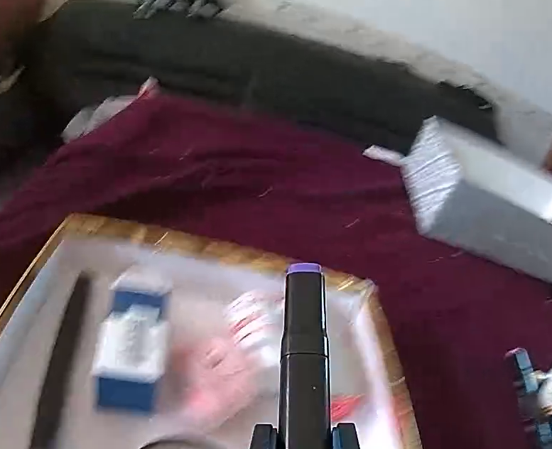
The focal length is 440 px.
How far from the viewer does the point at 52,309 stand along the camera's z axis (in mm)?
257

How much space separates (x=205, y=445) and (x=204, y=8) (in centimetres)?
154.2

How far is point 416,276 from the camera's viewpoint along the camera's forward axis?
44.0 centimetres

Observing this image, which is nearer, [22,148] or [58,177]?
[58,177]

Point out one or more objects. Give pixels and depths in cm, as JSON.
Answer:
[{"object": "black strip", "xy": [60, 374], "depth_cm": 20.8}, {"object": "grey box", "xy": [504, 211], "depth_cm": 49.6}]

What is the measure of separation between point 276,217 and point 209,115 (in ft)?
0.98

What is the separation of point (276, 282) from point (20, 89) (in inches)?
54.68

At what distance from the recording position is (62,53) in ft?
4.36

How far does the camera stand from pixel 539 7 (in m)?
1.44

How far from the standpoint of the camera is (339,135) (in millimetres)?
1510

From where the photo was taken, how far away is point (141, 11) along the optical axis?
4.446ft

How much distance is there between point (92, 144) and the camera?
468 mm

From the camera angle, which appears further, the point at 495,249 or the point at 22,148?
the point at 22,148

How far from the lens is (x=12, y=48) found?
128.5cm

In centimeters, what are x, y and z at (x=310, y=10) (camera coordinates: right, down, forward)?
(12.0, -84.3, 154.9)

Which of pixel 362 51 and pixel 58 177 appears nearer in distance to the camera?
pixel 58 177

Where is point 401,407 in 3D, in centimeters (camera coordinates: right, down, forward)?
(7.1, 10.1, 22.3)

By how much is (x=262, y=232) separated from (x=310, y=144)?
0.992ft
